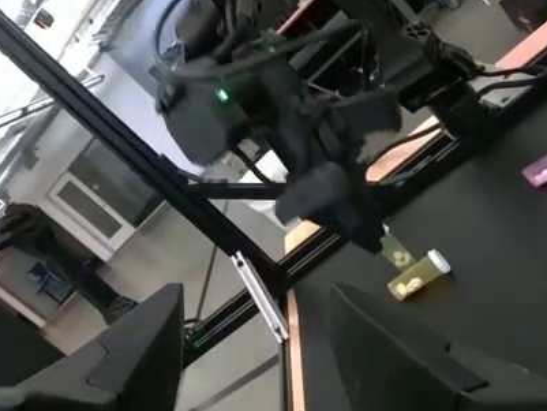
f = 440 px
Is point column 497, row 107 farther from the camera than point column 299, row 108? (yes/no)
yes
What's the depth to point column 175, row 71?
Close to 339 millimetres.
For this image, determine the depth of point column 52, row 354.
Around 2099 millimetres.
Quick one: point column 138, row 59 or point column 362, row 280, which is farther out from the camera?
The more distant is point column 138, row 59.
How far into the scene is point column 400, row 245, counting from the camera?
Depth: 540 millimetres.
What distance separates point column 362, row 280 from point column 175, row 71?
Around 374 millimetres, point to point.
